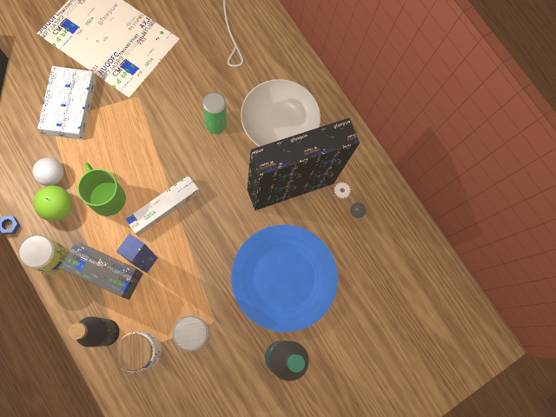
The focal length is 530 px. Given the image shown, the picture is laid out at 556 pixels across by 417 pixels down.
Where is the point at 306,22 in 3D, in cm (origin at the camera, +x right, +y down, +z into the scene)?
(7.3, -48.0, 136.2)

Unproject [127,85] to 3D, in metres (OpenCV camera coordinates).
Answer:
(-0.383, -0.312, 1.345)

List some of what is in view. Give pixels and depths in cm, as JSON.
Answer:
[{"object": "mug", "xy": [101, 191], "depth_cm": 127.0}, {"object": "can", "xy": [215, 112], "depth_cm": 120.6}]

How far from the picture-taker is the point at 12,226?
3.994ft

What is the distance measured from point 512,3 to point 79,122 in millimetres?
2020

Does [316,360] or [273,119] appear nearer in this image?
[316,360]

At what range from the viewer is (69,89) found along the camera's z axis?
4.224ft

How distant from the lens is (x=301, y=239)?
127.2cm

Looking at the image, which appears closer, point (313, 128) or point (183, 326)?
point (183, 326)

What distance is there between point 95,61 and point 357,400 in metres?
1.051

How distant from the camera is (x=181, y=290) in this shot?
4.045 feet

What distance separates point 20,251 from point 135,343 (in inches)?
12.55

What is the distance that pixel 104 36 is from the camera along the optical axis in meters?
1.372

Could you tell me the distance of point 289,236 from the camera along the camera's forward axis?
1.272 m

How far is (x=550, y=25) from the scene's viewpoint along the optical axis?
7.756ft

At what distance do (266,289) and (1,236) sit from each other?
1220 millimetres

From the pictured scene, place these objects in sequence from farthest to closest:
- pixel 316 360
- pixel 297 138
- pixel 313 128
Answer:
pixel 313 128, pixel 316 360, pixel 297 138

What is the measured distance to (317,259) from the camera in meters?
1.267
